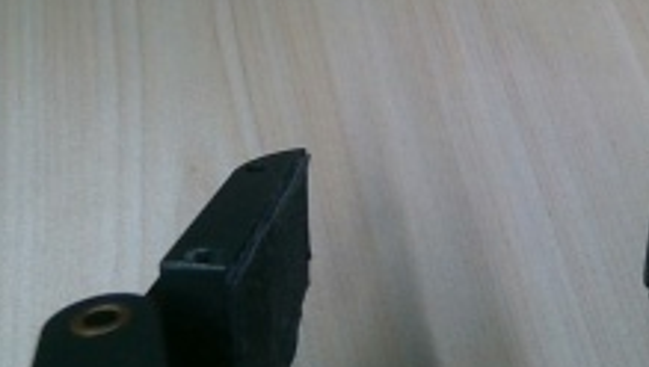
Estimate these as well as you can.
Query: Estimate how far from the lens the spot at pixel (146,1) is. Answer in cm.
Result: Roughly 17.7 cm from the viewpoint.
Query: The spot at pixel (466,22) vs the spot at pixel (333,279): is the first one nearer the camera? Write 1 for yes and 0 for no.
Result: 0
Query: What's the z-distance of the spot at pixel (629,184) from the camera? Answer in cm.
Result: 14.8 cm from the camera.
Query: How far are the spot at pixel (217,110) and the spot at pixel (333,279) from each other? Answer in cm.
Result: 5.1 cm
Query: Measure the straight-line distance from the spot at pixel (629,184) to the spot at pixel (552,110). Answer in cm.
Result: Roughly 2.6 cm.
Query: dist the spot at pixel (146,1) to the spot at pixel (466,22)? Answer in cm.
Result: That's roughly 8.6 cm.
